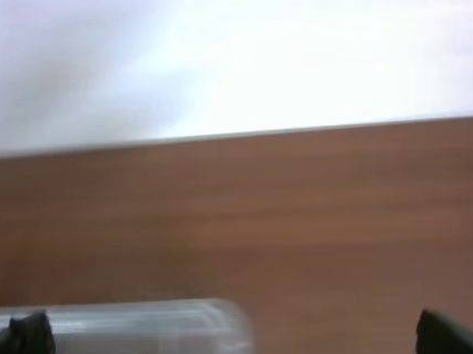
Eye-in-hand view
Along the tool axis, the container at pixel (154,351) sits beyond the tool tip by 21 cm.
Relative to where the jaws point in the wrist view, the container at pixel (154,351) is 24 cm down.
The left-right offset of the container at pixel (154,351) with respect to the end effector is 8 cm left.
